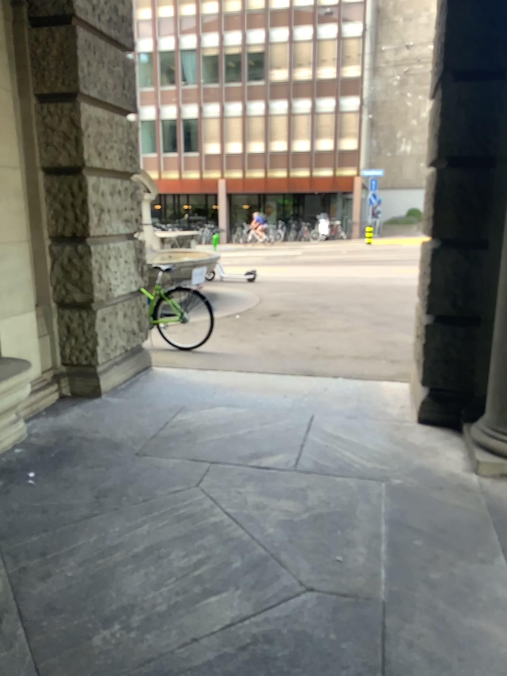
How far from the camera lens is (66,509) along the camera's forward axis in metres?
2.72

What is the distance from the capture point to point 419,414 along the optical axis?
3.89 metres

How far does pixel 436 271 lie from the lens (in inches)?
149

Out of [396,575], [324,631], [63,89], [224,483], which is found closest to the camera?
[324,631]

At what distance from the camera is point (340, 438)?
11.9ft

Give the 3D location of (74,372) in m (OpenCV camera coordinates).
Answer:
(-1.45, 0.34, 4.48)

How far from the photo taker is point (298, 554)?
2391 millimetres

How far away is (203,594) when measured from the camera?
214cm

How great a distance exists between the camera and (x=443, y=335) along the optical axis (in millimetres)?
3795

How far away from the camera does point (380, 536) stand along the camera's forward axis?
2520 mm

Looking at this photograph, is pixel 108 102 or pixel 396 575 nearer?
pixel 396 575

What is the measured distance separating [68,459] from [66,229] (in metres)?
1.87

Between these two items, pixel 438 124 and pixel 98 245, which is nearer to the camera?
pixel 438 124

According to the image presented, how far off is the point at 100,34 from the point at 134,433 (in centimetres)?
290

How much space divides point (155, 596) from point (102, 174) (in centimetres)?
325

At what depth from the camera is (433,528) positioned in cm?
259

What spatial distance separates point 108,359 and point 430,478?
274 cm

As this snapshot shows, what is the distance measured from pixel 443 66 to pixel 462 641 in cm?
326

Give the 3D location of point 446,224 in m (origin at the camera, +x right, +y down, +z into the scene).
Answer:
(1.29, -0.70, 3.66)

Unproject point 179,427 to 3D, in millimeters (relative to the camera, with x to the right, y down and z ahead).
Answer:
(-502, 670, 3799)

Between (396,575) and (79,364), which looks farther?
(79,364)

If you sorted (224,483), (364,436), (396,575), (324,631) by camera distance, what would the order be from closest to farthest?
(324,631), (396,575), (224,483), (364,436)

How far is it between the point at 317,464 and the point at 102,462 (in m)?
1.26
